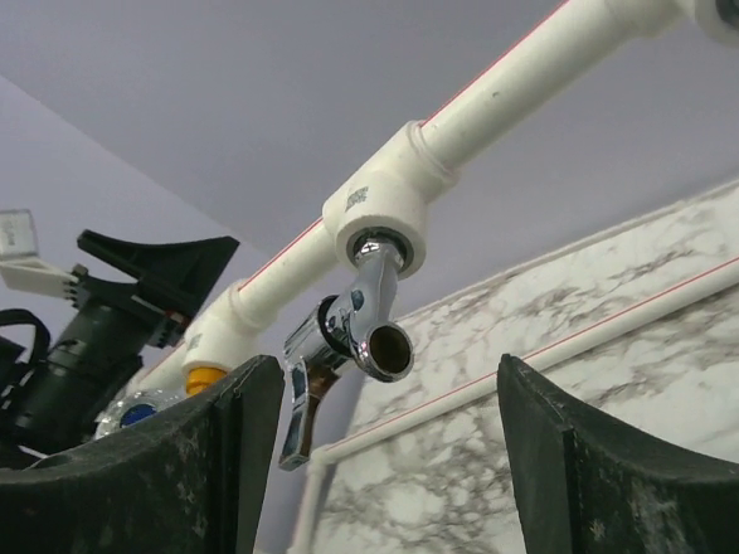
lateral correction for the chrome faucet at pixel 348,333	left
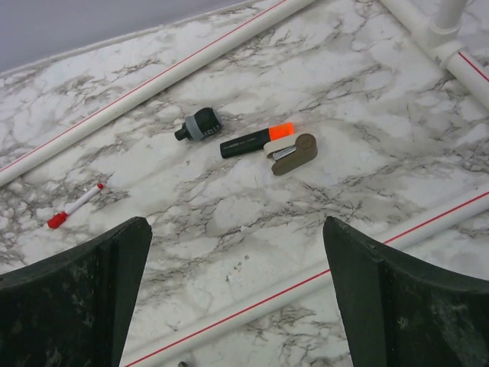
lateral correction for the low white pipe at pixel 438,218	right
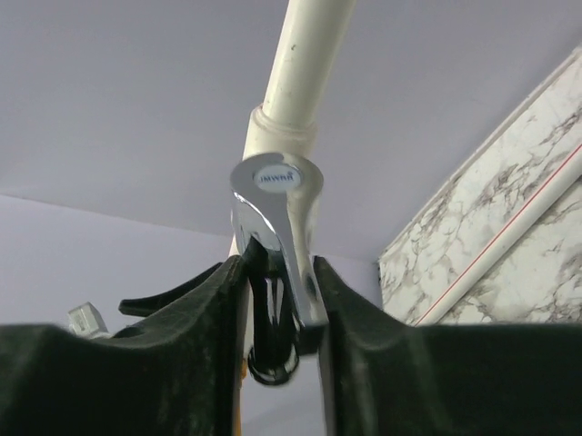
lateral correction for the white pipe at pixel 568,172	right
